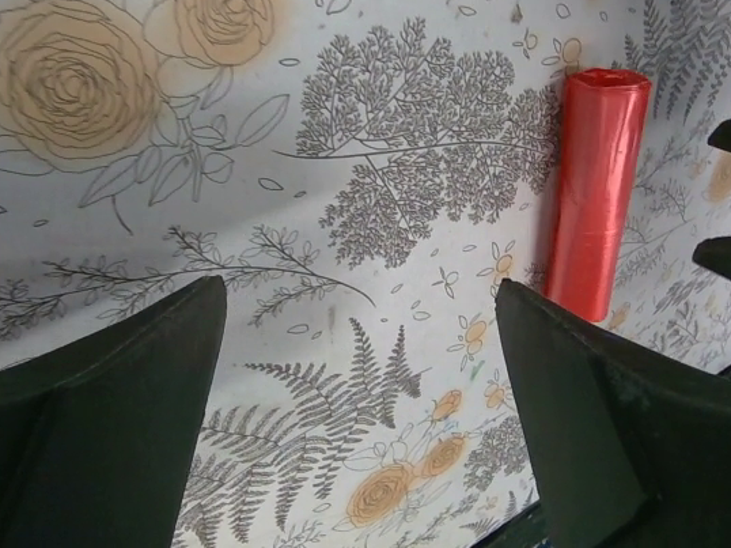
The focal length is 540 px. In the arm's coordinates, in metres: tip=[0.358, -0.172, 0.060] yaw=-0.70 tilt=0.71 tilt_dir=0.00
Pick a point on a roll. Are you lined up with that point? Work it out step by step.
Roll: pixel (597, 188)
Spot straight below the gripper: (296, 237)
Offset right in the picture ≈ 0.126 m
Offset up in the picture ≈ 0.000 m
Picture right, in the arm's axes = (cos(yaw), sin(yaw)) = (cos(-0.70), sin(-0.70)) = (0.765, -0.644)
Picture up, in the arm's axes = (-sin(yaw), cos(yaw)) = (0.644, 0.765)
Move = offset right × picture right + offset up × picture up = 0.126 × (0.765, -0.644) + 0.000 × (0.644, 0.765) = (0.096, -0.081) m
Goal = tip + move = (0.358, -0.172) + (0.096, -0.081) = (0.454, -0.253) m
Length of the move = √(0.096² + (-0.081)²) = 0.126 m
Lined up (within 0.02 m)? 0.126 ≥ 0.02, so no
